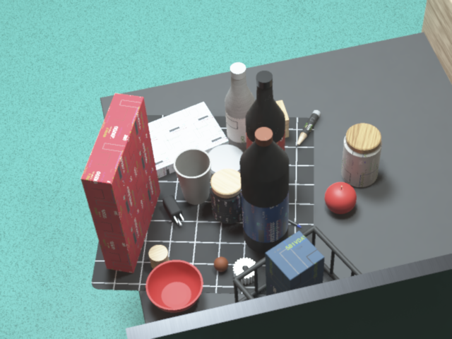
[INFO] the bowl at x=174, y=286 depth: 1.72 m.
[INFO] the box at x=122, y=182 z-depth: 1.58 m.
[INFO] point x=63, y=27 depth value: 3.16 m.
[INFO] the ball at x=221, y=264 distance from lens: 1.72 m.
[INFO] farther from viewpoint point x=310, y=97 vs the jar at x=226, y=195: Point x=310, y=97.
[INFO] depth to point x=183, y=70: 3.01 m.
[INFO] sensor-to-point x=186, y=125 distance: 1.93 m.
